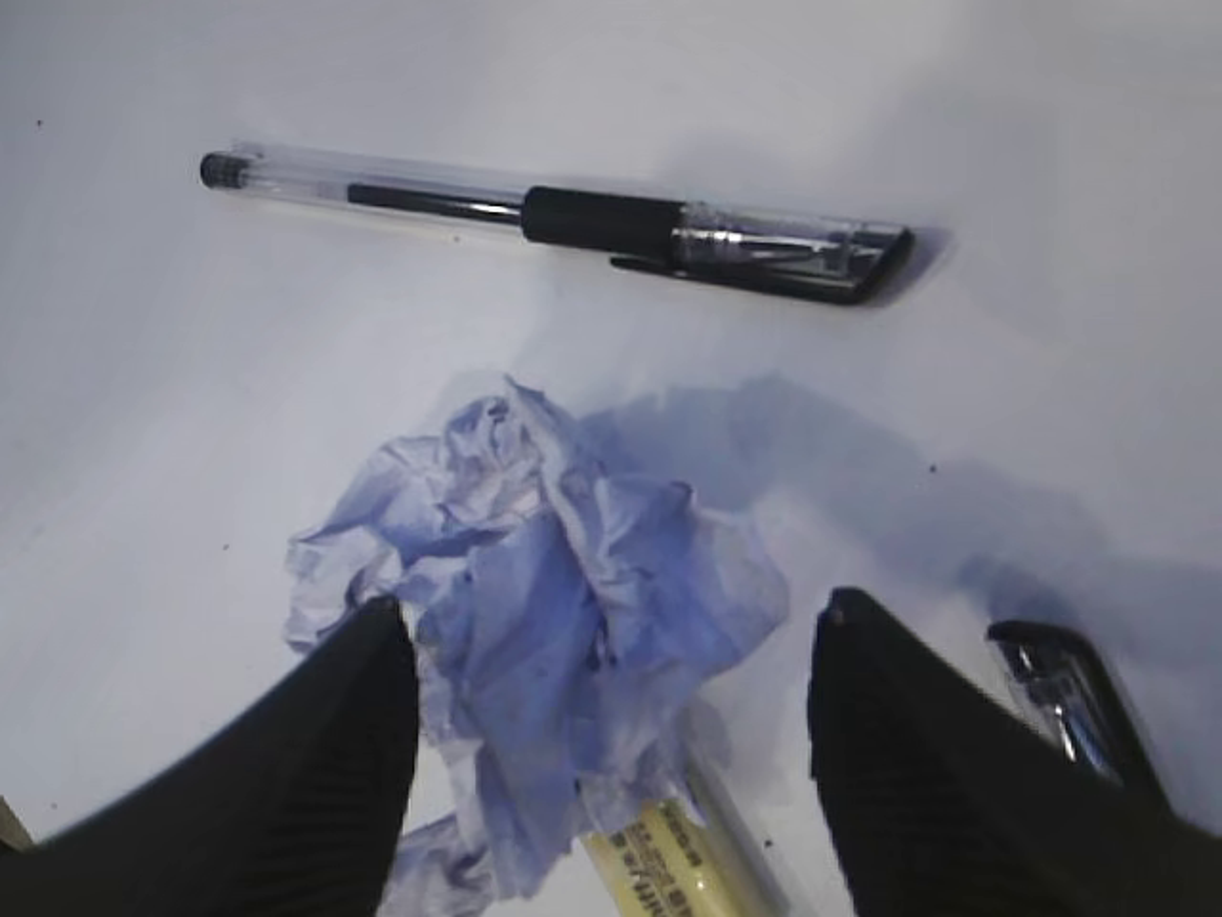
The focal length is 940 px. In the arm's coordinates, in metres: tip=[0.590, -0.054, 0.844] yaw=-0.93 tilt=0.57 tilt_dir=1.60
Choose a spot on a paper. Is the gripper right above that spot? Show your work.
Paper: pixel (554, 591)
Going straight down, the gripper lands at: (631, 603)
Error right in the image ≈ -0.011 m
Error up in the image ≈ 0.001 m
Image right, in the arm's axes = (cos(yaw), sin(yaw)) = (cos(-0.93), sin(-0.93)) = (0.598, -0.802)
Image up, in the arm's axes = (-sin(yaw), cos(yaw)) = (0.802, 0.598)
Move = error right × image right + error up × image up = -0.011 × (0.598, -0.802) + 0.001 × (0.802, 0.598) = (-0.006, 0.009) m
New position = tip + move = (0.590, -0.054) + (-0.006, 0.009) = (0.584, -0.045) m
Distance to move = √((-0.006)² + 0.009²) = 0.011 m
Lined up (within 0.02 m)? 0.011 < 0.02, so yes
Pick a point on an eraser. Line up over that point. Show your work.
Eraser: pixel (669, 860)
Going straight down, the gripper lands at: (631, 603)
Error right in the image ≈ -0.005 m (measured in the arm's xy plane; from this camera angle, the point appears right of the landing spot)
Error up in the image ≈ -0.054 m
Image right, in the arm's axes = (cos(yaw), sin(yaw)) = (cos(-0.93), sin(-0.93)) = (0.598, -0.802)
Image up, in the arm's axes = (-sin(yaw), cos(yaw)) = (0.802, 0.598)
Move = error right × image right + error up × image up = -0.005 × (0.598, -0.802) + (-0.054) × (0.802, 0.598) = (-0.046, -0.028) m
New position = tip + move = (0.590, -0.054) + (-0.046, -0.028) = (0.544, -0.082) m
Distance to move = √((-0.046)² + (-0.028)²) = 0.054 m
Lined up before the move (within 0.02 m)? 0.054 ≥ 0.02, so no
